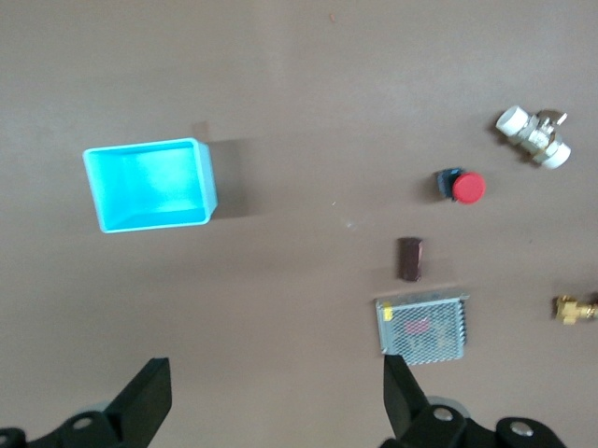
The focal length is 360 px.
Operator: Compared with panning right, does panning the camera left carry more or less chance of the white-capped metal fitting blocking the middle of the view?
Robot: Less.
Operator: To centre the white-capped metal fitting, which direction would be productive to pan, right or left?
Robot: Right.
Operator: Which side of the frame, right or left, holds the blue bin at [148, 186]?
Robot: Left.
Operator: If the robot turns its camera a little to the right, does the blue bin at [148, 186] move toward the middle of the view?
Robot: No.
